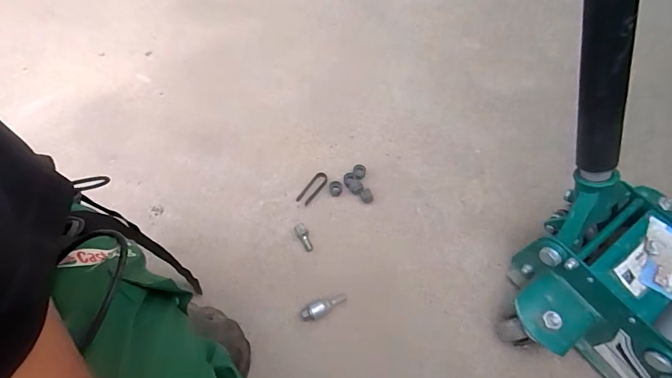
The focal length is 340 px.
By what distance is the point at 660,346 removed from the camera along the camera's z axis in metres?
0.412

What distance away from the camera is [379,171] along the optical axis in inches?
27.36

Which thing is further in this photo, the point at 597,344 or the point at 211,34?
the point at 211,34

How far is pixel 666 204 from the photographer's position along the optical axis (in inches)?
20.59

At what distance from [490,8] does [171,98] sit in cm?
88.6

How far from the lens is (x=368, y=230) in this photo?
63.5cm

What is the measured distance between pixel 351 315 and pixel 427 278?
5.72 inches

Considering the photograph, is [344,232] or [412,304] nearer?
[412,304]

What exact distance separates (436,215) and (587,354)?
0.301m

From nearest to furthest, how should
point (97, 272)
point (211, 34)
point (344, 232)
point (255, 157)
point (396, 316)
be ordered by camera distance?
point (97, 272) → point (396, 316) → point (344, 232) → point (255, 157) → point (211, 34)

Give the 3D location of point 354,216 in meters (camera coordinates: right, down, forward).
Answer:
(0.035, 0.052, 0.647)

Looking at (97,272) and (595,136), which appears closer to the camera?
(97,272)

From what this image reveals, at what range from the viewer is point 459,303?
0.568 metres

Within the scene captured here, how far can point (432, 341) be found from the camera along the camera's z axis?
1.787ft

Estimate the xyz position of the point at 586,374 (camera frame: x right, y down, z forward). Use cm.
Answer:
(37.3, 27.7, 50.9)

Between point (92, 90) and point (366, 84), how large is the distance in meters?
0.668

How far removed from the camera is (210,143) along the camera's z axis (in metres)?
0.737

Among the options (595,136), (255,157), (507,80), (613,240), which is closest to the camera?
(595,136)

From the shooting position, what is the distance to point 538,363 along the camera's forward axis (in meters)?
0.516

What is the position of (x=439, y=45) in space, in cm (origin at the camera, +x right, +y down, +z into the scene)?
(26.4, -36.4, 87.0)

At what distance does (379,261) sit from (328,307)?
0.405 feet

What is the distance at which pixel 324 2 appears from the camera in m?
1.013

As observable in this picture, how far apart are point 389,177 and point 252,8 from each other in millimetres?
639
